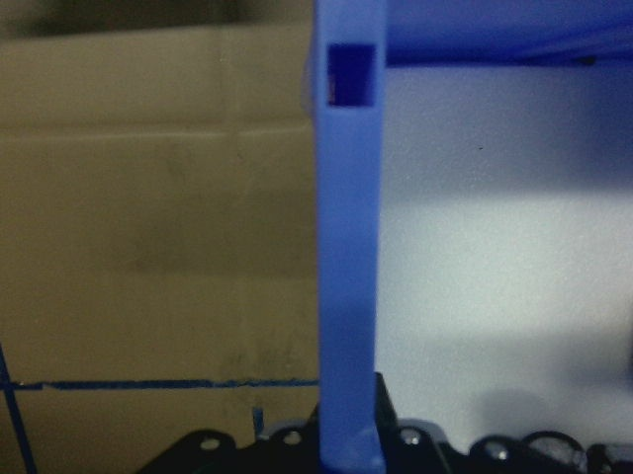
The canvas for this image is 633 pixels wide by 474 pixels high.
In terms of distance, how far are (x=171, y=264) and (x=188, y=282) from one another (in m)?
0.022

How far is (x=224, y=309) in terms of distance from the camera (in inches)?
15.83

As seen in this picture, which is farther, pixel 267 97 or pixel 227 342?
pixel 227 342

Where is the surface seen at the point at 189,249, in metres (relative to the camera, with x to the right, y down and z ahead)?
(-0.111, 0.011, 0.387)

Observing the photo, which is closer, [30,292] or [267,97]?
[267,97]

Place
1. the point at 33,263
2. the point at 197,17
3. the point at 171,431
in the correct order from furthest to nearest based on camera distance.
the point at 171,431 > the point at 33,263 > the point at 197,17

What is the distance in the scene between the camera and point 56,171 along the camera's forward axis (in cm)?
36.9

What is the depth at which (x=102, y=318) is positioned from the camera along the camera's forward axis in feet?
1.334

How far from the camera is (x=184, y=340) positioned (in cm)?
41.2

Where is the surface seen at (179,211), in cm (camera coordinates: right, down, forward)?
(-11.6, -2.0, 37.7)

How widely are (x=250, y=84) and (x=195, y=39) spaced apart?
0.051 meters

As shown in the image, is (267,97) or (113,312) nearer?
(267,97)

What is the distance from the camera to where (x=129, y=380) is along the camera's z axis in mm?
425

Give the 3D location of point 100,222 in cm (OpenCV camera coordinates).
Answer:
(-18.4, -1.1, 38.1)

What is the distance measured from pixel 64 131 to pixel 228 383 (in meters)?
0.257

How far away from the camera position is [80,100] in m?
0.353

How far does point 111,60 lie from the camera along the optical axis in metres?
0.344

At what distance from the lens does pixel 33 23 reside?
1.106 feet

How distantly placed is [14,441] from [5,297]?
158 millimetres

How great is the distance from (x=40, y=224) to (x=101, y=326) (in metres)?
0.102

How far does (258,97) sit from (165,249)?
149 mm

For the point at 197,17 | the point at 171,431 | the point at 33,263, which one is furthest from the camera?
the point at 171,431

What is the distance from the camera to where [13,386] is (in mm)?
430
